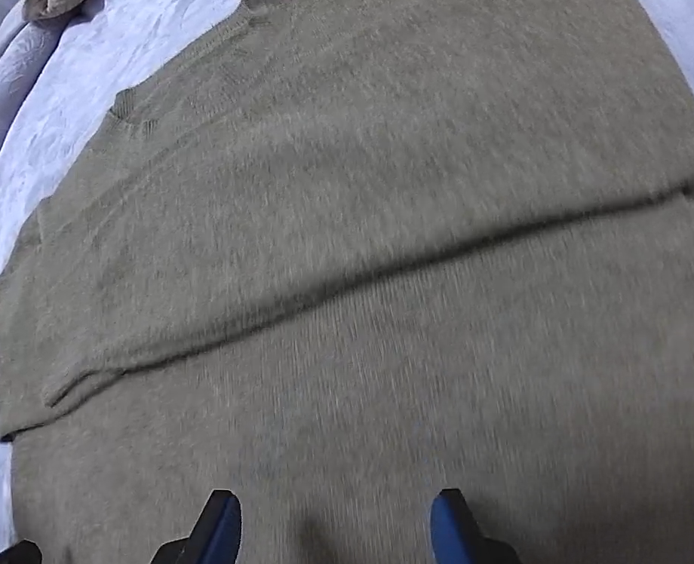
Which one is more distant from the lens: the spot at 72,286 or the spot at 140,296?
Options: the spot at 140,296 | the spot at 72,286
the spot at 72,286
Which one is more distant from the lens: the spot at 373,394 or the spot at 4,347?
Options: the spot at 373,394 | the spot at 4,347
the spot at 4,347
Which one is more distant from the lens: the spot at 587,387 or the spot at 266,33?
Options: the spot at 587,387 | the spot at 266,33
the spot at 266,33
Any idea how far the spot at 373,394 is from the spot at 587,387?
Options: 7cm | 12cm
7cm
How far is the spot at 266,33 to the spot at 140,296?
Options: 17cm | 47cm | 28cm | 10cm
17cm
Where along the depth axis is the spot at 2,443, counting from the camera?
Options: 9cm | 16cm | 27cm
27cm
